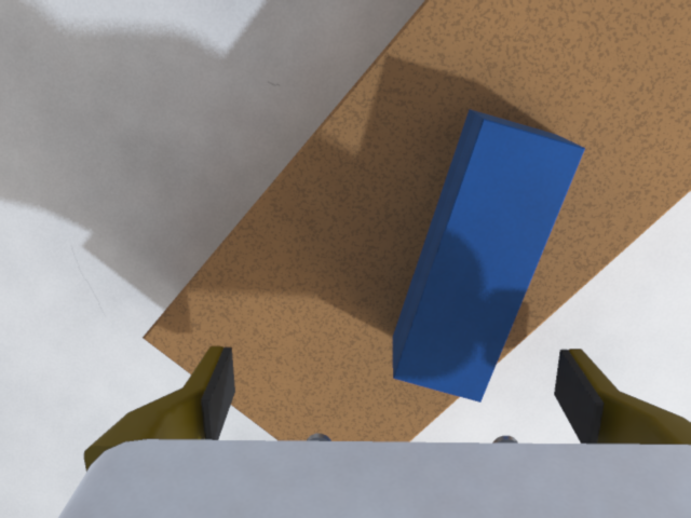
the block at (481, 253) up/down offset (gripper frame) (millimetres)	up 37
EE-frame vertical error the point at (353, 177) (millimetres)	up 49
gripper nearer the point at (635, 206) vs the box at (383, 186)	box at (383, 186)
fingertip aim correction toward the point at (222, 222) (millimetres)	left 57 / up 25
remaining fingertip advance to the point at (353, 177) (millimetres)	17
